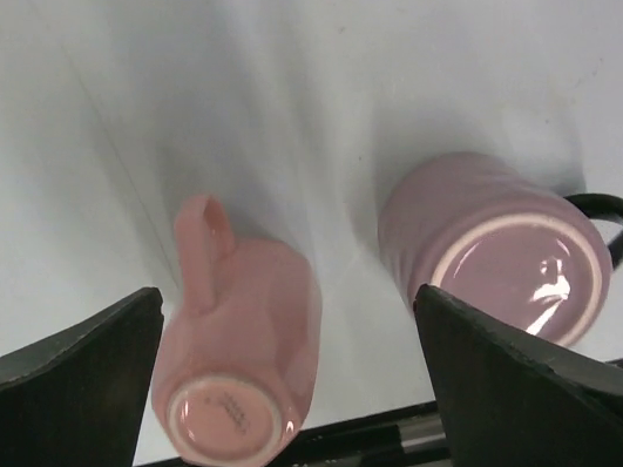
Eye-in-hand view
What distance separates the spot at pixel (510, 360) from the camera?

Maybe 0.09 m.

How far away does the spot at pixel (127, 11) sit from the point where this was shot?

Somewhere near 0.23 m.

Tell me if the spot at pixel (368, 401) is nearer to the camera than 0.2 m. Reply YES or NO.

NO

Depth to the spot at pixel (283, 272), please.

Its depth is about 0.24 m.

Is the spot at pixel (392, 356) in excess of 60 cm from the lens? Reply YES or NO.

NO

